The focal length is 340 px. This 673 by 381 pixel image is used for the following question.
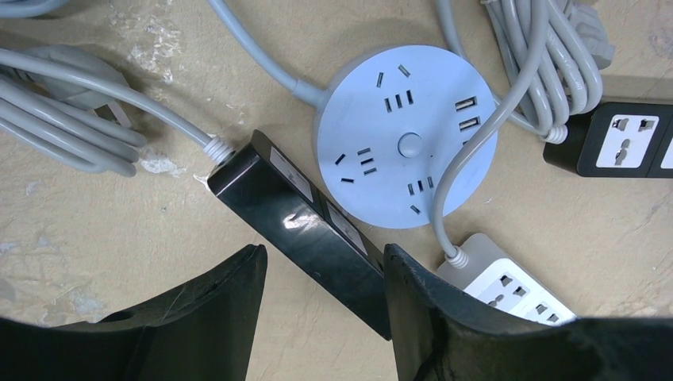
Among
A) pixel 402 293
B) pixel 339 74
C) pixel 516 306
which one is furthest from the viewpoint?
pixel 516 306

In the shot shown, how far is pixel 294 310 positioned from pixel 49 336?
0.237 m

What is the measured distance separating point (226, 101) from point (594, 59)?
210 millimetres

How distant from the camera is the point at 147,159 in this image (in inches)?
8.13

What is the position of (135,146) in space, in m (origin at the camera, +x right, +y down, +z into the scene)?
(-0.111, -0.025, 0.181)

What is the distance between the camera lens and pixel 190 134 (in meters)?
0.191

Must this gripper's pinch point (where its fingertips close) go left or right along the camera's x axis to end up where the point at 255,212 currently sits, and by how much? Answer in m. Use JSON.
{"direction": "left", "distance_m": 0.037}

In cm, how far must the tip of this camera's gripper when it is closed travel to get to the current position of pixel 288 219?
4.0

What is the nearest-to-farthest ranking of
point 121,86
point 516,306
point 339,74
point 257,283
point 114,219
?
point 257,283 < point 121,86 < point 339,74 < point 114,219 < point 516,306

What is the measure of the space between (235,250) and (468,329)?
8.00 inches

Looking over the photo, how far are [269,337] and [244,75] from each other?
19.9 centimetres

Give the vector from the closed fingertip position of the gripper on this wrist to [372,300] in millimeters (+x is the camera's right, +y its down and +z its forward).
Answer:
(27, 41, 61)

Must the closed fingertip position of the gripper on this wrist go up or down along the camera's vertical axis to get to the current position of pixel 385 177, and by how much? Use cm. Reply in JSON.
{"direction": "up", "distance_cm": 3.5}

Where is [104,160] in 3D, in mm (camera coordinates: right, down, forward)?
(-115, -16, 164)

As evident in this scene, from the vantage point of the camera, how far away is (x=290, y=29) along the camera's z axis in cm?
19.1

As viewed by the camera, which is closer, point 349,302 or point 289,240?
point 289,240

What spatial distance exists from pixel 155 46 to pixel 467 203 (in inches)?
8.78

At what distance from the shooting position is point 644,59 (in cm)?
22.7

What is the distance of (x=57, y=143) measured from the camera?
0.159 meters

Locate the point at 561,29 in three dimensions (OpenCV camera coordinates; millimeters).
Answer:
(113, -84, 173)

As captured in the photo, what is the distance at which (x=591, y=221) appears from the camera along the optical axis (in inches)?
10.78

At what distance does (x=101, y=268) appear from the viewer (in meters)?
0.230

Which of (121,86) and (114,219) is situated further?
(114,219)

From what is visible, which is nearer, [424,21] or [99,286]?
[424,21]

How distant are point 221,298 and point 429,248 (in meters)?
0.196

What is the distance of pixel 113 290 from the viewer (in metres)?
0.238

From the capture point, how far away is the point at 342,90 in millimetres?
179
